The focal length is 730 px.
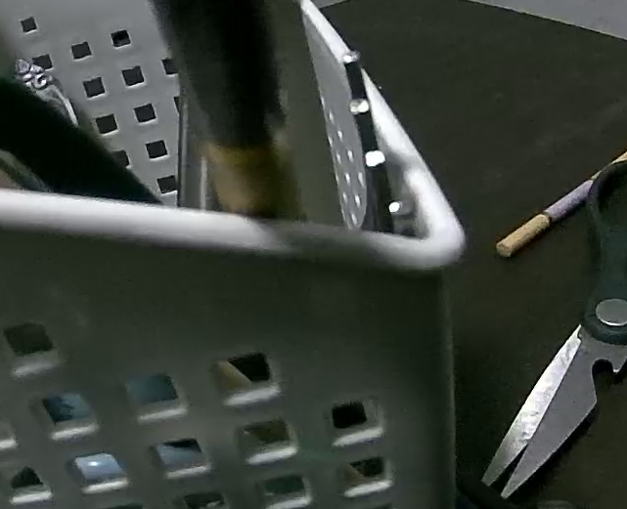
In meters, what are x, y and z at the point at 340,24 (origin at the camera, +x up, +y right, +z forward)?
(0.202, 0.027, 0.624)

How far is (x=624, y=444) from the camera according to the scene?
0.211 meters

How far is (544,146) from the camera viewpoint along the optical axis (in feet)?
1.232

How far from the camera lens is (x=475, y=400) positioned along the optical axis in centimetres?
24.0

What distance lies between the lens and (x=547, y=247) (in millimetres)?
304

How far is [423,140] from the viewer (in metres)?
0.406

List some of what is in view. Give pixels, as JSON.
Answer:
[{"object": "white perforated utensil basket", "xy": [122, 387]}]

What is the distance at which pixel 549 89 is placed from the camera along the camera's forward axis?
1.427ft

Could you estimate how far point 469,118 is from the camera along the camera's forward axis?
0.418 m

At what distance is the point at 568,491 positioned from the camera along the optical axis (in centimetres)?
20.2

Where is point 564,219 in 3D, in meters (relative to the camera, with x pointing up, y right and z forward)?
(0.017, 0.114, 0.318)
